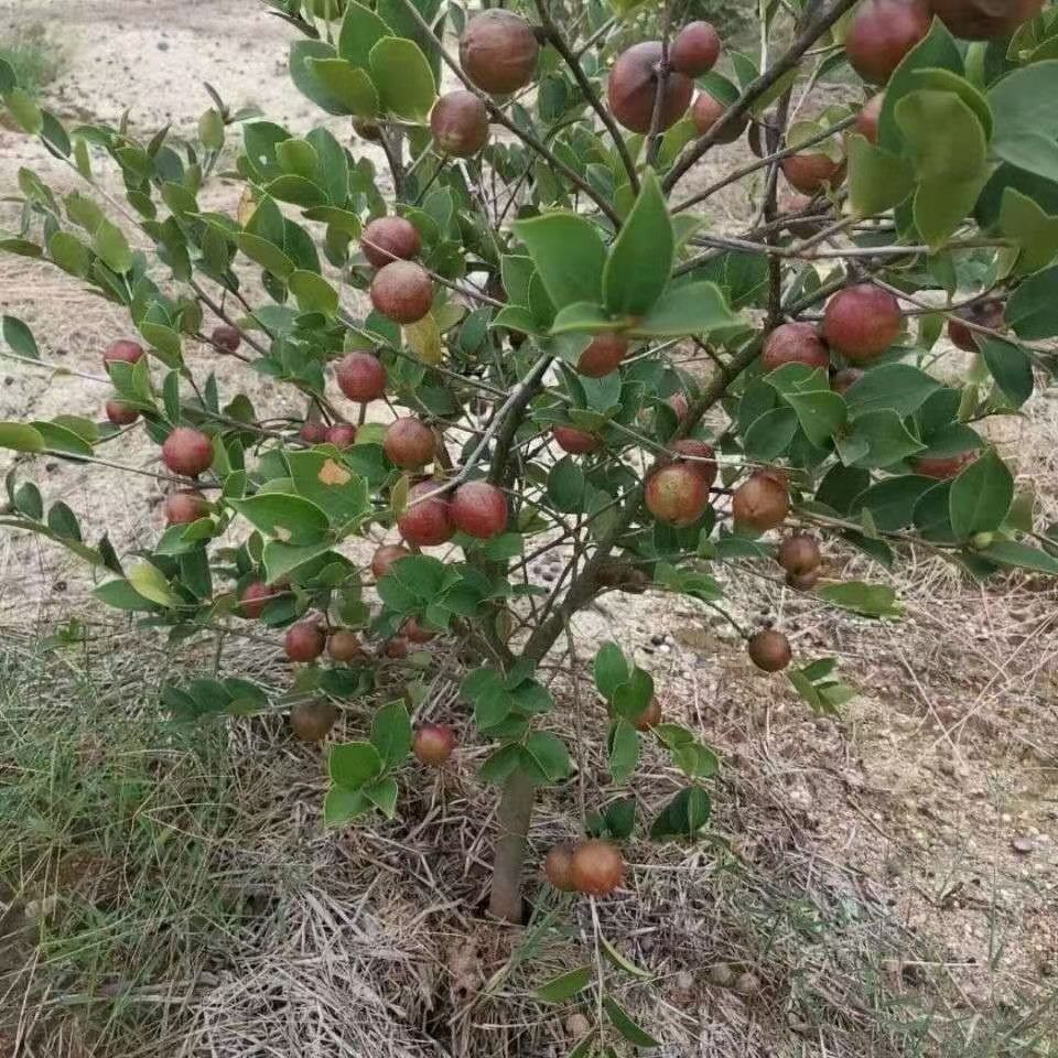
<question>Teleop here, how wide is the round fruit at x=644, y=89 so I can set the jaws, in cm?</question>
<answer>3.6 cm</answer>
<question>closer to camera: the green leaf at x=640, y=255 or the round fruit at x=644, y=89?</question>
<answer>The green leaf</answer>
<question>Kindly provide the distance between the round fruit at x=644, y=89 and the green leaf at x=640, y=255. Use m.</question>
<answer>0.211 m</answer>
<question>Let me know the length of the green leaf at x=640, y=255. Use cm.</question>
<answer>5.0 cm</answer>
